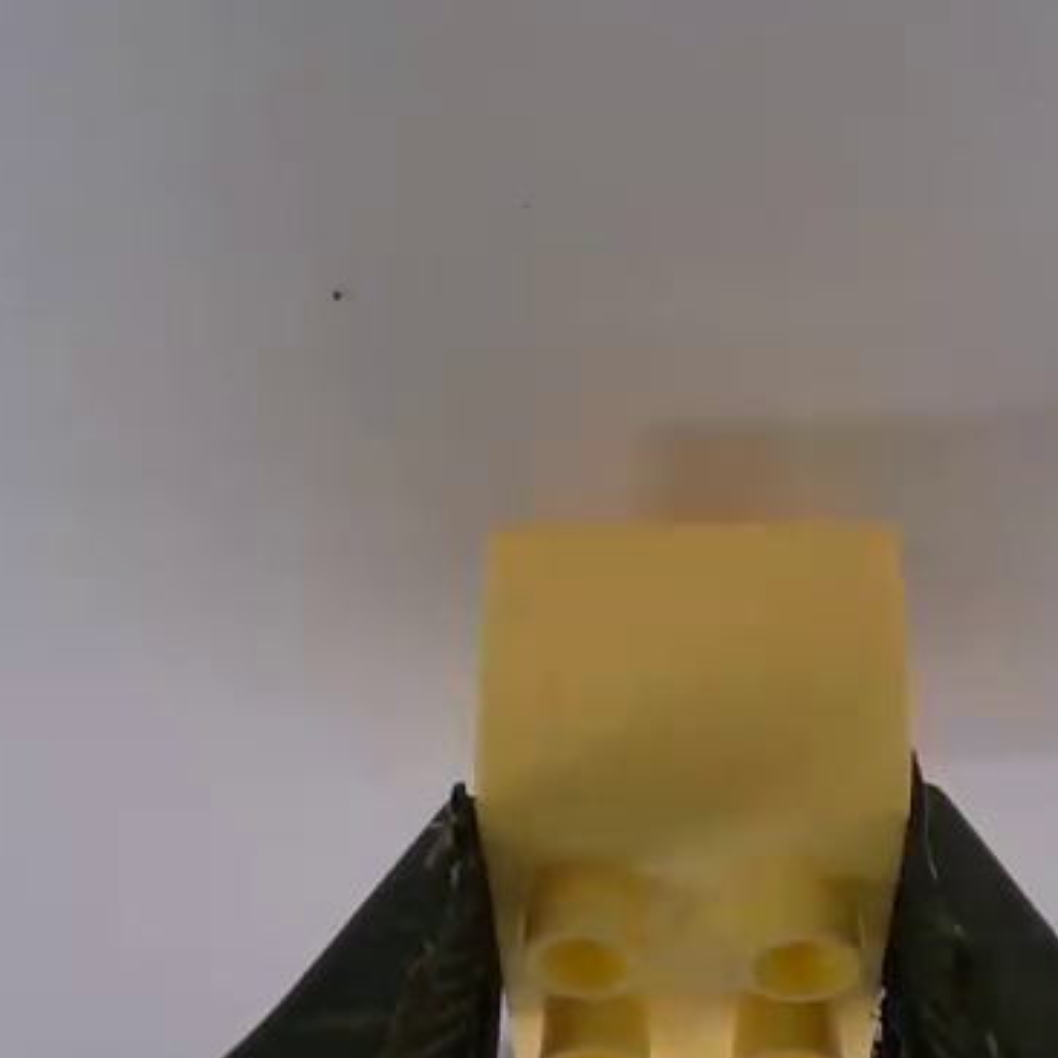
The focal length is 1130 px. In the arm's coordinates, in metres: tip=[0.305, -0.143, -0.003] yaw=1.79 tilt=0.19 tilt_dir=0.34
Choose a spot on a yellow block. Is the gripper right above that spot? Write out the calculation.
Yellow block: at (695, 700)
Where the gripper would land: (657, 859)
Error right in the picture ~ 0.003 m
Error up in the picture ~ 0.019 m
Picture right, in the arm's axes = (cos(yaw), sin(yaw)) = (cos(1.79), sin(1.79)) = (-0.217, 0.976)
Picture up, in the arm's axes = (-sin(yaw), cos(yaw)) = (-0.976, -0.217)
Move = error right * picture right + error up * picture up = 0.003 * (-0.217, 0.976) + 0.019 * (-0.976, -0.217) = (-0.019, -0.001) m
Target = tip + move = (0.305, -0.143) + (-0.019, -0.001) = (0.286, -0.144) m
Length of the move = sqrt((-0.019)**2 + (-0.001)**2) = 0.019 m
Lined up (within 0.02 m)? 0.019 < 0.02, so yes
